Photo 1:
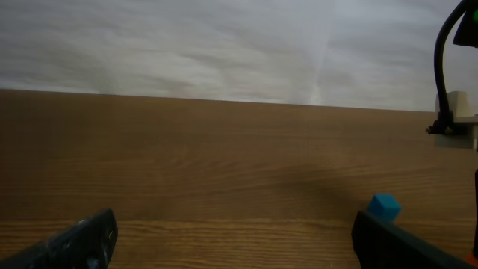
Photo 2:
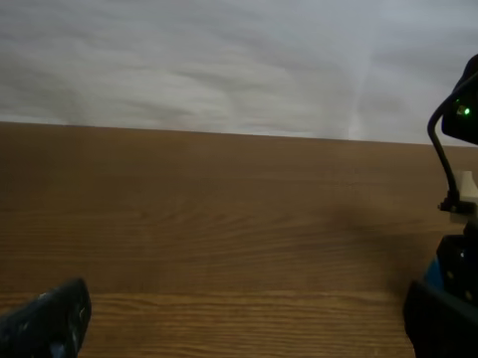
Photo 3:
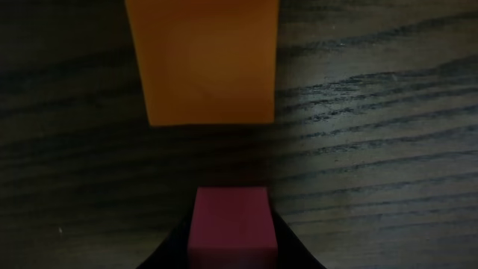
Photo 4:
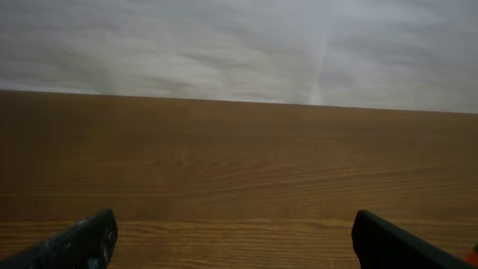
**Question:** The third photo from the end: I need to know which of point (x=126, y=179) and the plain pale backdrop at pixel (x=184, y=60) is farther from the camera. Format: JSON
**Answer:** {"estimate": "plain pale backdrop at pixel (x=184, y=60)"}

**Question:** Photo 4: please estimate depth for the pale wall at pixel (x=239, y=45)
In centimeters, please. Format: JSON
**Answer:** {"estimate_cm": 57.5}

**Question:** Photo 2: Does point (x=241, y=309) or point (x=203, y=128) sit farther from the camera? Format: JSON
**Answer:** {"estimate": "point (x=203, y=128)"}

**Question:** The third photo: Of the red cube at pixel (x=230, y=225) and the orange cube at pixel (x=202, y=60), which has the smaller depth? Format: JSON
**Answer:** {"estimate": "orange cube"}

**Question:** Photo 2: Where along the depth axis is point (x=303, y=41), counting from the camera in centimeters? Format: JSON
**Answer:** {"estimate_cm": 56.1}

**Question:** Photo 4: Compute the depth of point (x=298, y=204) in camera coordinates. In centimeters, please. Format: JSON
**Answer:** {"estimate_cm": 34.7}

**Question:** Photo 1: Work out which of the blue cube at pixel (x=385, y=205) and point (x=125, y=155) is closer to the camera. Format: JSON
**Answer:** {"estimate": "blue cube at pixel (x=385, y=205)"}

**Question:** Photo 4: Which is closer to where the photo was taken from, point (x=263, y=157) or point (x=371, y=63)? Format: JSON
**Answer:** {"estimate": "point (x=263, y=157)"}

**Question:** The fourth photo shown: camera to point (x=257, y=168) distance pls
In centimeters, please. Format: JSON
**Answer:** {"estimate_cm": 40.9}

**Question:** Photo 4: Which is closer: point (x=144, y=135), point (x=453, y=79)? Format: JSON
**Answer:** {"estimate": "point (x=144, y=135)"}

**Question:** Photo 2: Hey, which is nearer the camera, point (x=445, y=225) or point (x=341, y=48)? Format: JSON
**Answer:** {"estimate": "point (x=445, y=225)"}

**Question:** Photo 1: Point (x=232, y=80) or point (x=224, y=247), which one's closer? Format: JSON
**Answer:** {"estimate": "point (x=224, y=247)"}

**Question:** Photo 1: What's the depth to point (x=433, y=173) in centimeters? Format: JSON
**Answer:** {"estimate_cm": 43.9}

